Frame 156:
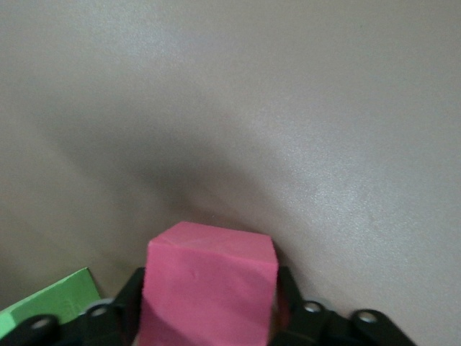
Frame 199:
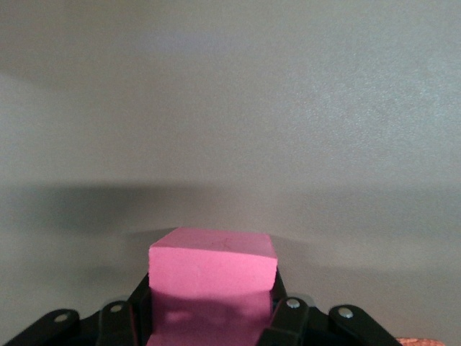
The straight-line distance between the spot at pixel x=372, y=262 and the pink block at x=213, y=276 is 11.6 centimeters.
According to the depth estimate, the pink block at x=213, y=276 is 12.2 centimeters from the camera.
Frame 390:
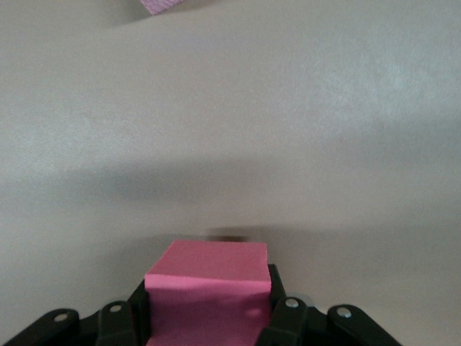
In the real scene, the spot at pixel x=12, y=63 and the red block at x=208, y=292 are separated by 22.0 centimeters, point to point.
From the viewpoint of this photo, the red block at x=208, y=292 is 12.0 centimeters away.
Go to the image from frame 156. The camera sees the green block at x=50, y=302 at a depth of 15.3 centimeters.
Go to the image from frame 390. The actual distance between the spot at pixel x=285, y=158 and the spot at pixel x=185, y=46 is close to 10.4 centimeters.
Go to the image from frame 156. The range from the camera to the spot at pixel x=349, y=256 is 17.0 centimeters.
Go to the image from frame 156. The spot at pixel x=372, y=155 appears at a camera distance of 16.9 centimeters.
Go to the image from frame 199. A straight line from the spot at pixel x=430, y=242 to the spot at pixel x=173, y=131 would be 18.1 centimeters long.
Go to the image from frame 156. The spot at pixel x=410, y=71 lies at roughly 16.6 centimeters from the camera.
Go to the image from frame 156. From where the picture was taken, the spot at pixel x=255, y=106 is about 17.5 centimeters away.
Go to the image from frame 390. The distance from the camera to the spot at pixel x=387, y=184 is 19.0 centimeters.
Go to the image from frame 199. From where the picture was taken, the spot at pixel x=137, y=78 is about 18.1 centimeters away.
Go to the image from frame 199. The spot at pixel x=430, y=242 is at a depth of 17.7 centimeters.
